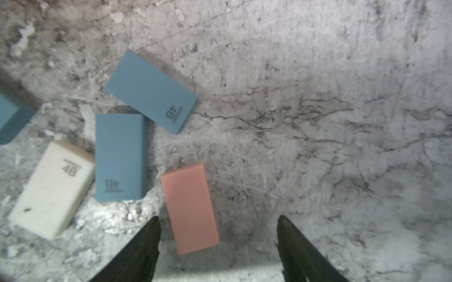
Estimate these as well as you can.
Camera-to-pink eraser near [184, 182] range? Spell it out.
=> three inches
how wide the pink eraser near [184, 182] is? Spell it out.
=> one inch
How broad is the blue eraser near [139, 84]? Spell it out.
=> one inch
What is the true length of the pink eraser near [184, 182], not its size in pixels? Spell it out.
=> two inches
